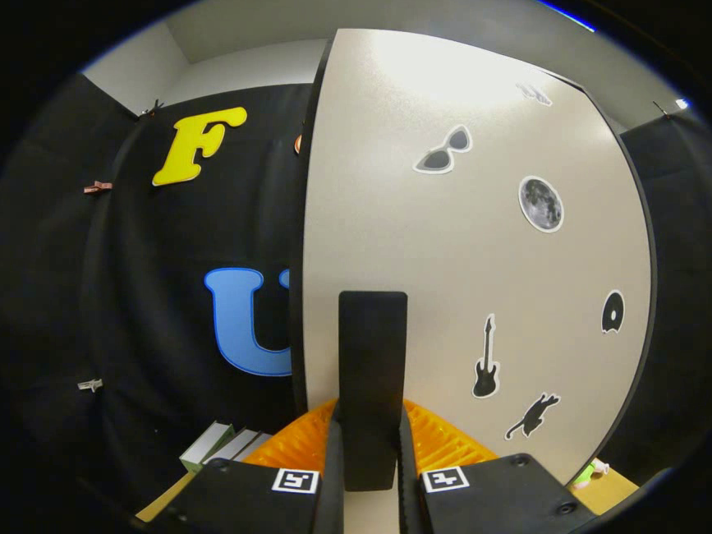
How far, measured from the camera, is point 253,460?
7.0 centimetres

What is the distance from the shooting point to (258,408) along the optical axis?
0.59 metres

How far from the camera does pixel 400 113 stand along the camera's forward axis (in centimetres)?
16.5

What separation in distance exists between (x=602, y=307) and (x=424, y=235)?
6.88 inches

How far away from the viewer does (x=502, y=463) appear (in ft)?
0.18

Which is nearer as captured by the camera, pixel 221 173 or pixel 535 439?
pixel 535 439

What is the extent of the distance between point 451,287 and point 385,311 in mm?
61

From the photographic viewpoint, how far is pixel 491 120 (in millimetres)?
167

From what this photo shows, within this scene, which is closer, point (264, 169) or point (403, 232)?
point (403, 232)

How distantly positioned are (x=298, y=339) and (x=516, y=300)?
143 millimetres

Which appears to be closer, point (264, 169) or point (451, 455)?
point (451, 455)

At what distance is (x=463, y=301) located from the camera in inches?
6.09

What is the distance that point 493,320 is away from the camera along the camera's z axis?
0.507 ft

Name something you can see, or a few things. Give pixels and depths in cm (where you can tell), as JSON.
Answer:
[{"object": "white cabinet door", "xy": [463, 253], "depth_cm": 15.7}, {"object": "tall black handle", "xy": [373, 352], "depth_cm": 11.3}, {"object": "wooden table", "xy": [615, 485]}]

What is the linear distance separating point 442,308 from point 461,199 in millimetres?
81

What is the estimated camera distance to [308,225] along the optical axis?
0.15 meters

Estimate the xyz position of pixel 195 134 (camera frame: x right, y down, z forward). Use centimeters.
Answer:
(-51.6, -49.6, 64.3)

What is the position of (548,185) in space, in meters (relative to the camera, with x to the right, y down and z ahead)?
(0.148, -0.078, 0.162)
